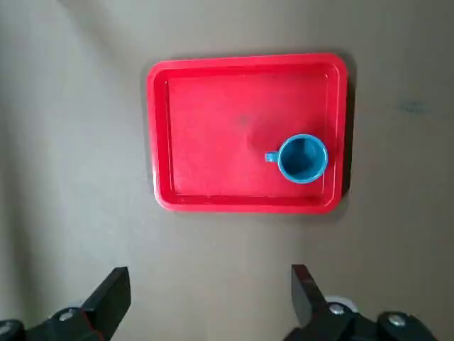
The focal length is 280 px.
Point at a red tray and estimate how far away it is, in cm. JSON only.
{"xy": [221, 111], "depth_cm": 49.5}
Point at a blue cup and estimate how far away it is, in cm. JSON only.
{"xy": [301, 156], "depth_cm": 48.8}
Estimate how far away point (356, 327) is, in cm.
9.0
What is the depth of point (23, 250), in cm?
60.4
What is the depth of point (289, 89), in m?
0.475
